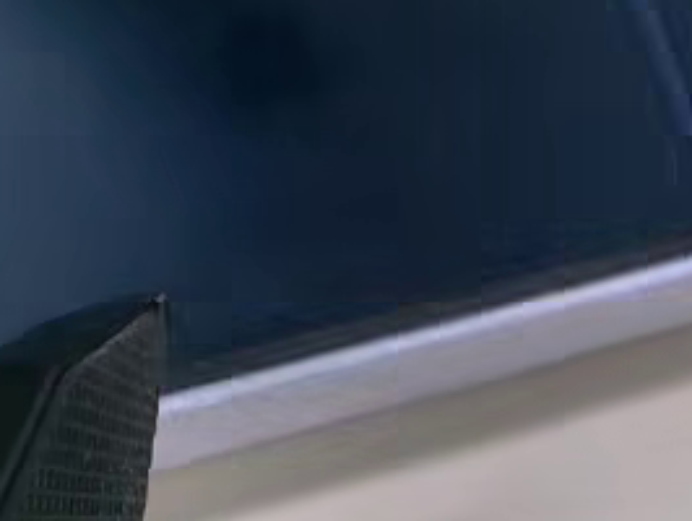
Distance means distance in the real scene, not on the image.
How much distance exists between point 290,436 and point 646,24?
0.272 ft

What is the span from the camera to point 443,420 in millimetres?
151

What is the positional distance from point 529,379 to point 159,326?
7.3 centimetres

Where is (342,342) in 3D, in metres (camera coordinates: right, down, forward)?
(0.000, 0.011, 0.138)

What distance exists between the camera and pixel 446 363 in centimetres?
14.6

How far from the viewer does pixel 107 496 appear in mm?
83

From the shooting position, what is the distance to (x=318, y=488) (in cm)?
14.5

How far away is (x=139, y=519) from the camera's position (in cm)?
9.2

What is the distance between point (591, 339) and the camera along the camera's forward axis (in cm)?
15.5

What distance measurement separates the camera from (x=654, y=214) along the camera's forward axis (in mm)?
147

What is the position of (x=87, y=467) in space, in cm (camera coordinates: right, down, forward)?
(-1.9, 1.6, 7.8)

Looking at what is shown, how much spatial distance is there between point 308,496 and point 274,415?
12 millimetres

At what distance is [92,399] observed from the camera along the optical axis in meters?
0.080

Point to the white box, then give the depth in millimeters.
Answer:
(558,324), 147 millimeters

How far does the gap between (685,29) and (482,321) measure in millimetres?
58
